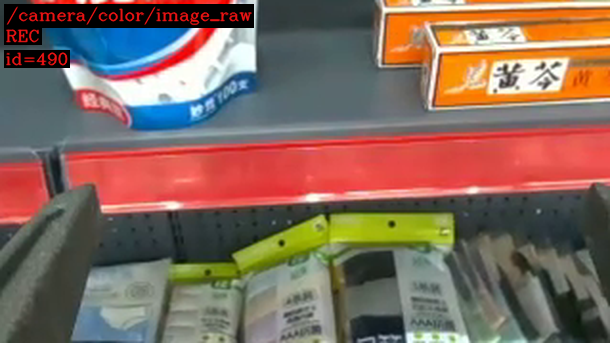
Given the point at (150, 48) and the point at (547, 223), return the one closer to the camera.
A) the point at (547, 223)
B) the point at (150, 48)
B
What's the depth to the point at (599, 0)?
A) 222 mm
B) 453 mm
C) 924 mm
B
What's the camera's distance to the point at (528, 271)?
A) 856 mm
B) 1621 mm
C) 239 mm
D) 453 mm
A
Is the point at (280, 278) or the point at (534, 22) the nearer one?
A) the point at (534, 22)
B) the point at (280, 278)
A
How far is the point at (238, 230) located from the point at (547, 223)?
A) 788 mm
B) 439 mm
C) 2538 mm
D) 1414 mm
B
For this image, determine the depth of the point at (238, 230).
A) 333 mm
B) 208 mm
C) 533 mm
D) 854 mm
D
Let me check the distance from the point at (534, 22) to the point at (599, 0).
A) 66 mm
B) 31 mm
A
